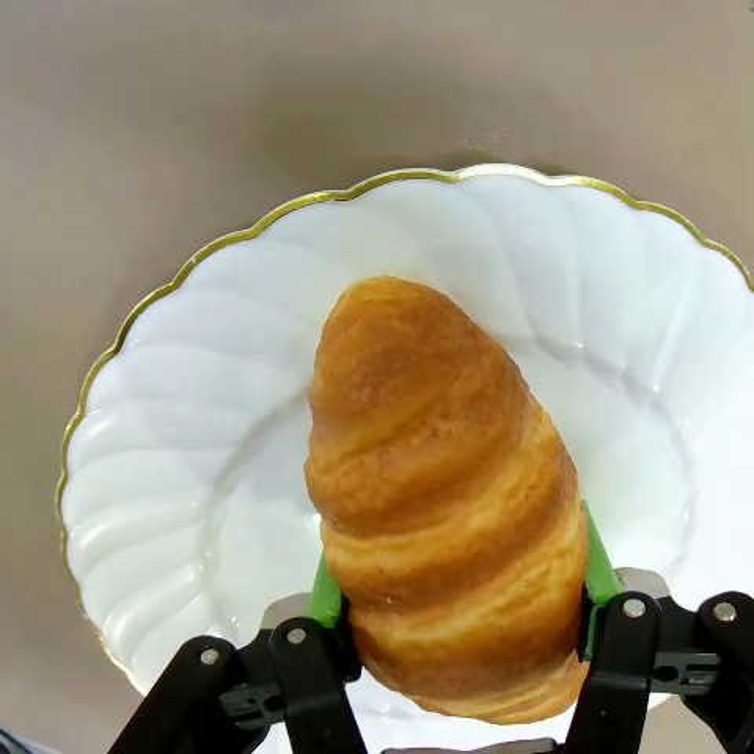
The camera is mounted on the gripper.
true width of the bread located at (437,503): 0.057 meters
